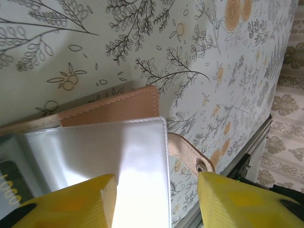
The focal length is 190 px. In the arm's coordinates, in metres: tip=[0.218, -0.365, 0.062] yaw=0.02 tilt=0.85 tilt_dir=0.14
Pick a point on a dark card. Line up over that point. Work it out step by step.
Dark card: at (7, 188)
Spot straight below the gripper: (144, 174)
Gap right in the picture ≈ -0.053 m
Gap up in the picture ≈ 0.013 m, ignoring height (the point only appears below the landing spot because of the viewpoint)
Picture right, in the arm's axes = (cos(yaw), sin(yaw)) = (cos(0.02), sin(0.02)) = (1.000, 0.020)
Picture up, in the arm's axes = (-sin(yaw), cos(yaw)) = (-0.020, 1.000)
Move = gap right · picture right + gap up · picture up = -0.053 · (1.000, 0.020) + 0.013 · (-0.020, 1.000) = (-0.053, 0.012) m
Target = tip + move = (0.218, -0.365) + (-0.053, 0.012) = (0.165, -0.353) m
Distance to move = √((-0.053)² + 0.012²) = 0.054 m
Already lined up (within 0.02 m)? 0.054 ≥ 0.02, so no
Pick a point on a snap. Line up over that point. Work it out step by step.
Snap: at (201, 166)
Spot straight below the gripper: (144, 174)
Gap right in the picture ≈ 0.036 m
Gap up in the picture ≈ -0.009 m, ignoring height (the point only appears above the landing spot because of the viewpoint)
Picture right, in the arm's axes = (cos(yaw), sin(yaw)) = (cos(0.02), sin(0.02)) = (1.000, 0.020)
Picture up, in the arm's axes = (-sin(yaw), cos(yaw)) = (-0.020, 1.000)
Move = gap right · picture right + gap up · picture up = 0.036 · (1.000, 0.020) + (-0.009) · (-0.020, 1.000) = (0.036, -0.008) m
Target = tip + move = (0.218, -0.365) + (0.036, -0.008) = (0.254, -0.373) m
Distance to move = √(0.036² + (-0.008)²) = 0.037 m
Already lined up (within 0.02 m)? 0.037 ≥ 0.02, so no
